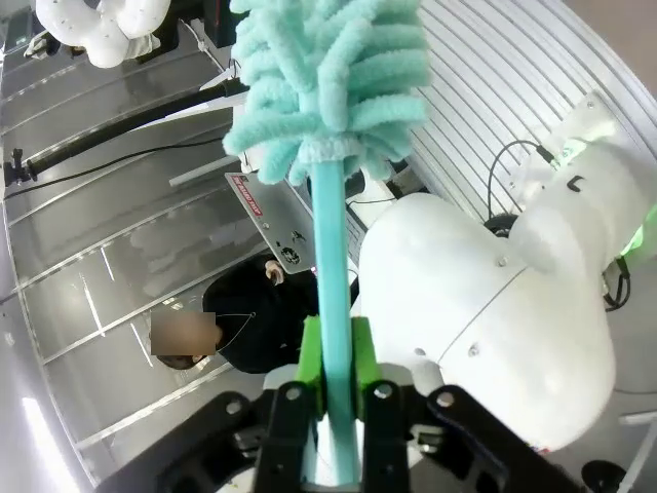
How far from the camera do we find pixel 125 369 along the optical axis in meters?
2.219

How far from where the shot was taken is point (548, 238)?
28.5 cm

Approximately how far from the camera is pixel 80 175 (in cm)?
250.1

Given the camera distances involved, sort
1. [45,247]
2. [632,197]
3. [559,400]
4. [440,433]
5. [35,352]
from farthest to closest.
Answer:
[45,247] → [35,352] → [632,197] → [559,400] → [440,433]

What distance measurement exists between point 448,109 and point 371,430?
65.4 centimetres

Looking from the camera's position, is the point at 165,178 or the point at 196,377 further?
the point at 165,178

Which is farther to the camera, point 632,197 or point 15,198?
point 15,198

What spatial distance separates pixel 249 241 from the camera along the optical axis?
2788 millimetres

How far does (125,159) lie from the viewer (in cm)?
276.2

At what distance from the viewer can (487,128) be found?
22.45 inches

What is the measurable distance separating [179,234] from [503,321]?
2745 millimetres

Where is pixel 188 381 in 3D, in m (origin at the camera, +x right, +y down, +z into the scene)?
(-0.952, 0.869, 2.297)

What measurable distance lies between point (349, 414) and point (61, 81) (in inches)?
172.72

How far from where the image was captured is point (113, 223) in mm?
2563

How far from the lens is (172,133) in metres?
2.955

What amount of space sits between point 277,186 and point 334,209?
99.4 centimetres

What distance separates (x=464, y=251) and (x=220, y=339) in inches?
55.89

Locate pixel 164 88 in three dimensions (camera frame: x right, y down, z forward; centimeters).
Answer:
(-159.2, -160.7, 311.7)

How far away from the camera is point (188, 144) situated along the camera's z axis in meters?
2.932

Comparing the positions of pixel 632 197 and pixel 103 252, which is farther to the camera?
pixel 103 252

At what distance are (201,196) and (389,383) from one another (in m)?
2.929

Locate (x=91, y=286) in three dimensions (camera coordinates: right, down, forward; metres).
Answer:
(-1.763, 0.240, 2.366)

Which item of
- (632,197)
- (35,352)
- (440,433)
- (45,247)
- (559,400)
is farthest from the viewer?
(45,247)
